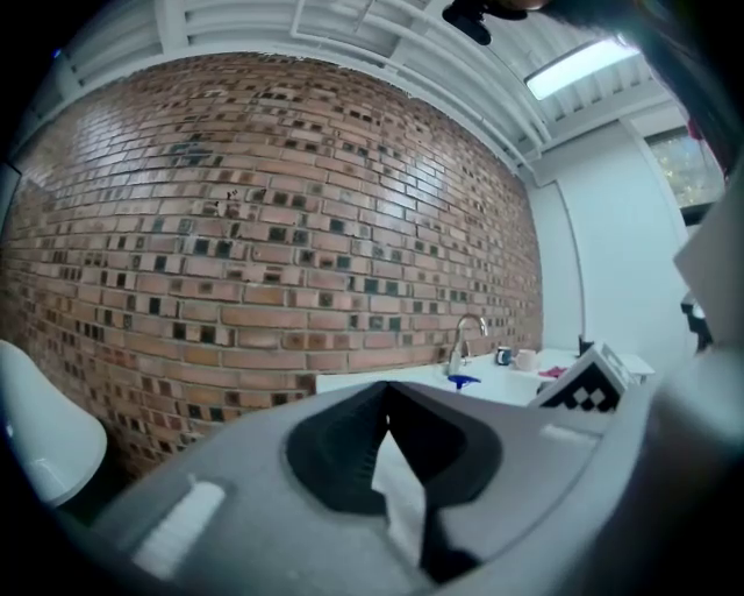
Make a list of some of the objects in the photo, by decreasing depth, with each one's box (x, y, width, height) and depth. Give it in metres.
1. dark blue mug: [496, 346, 17, 20], 0.740 m
2. silver faucet: [449, 314, 39, 61], 0.620 m

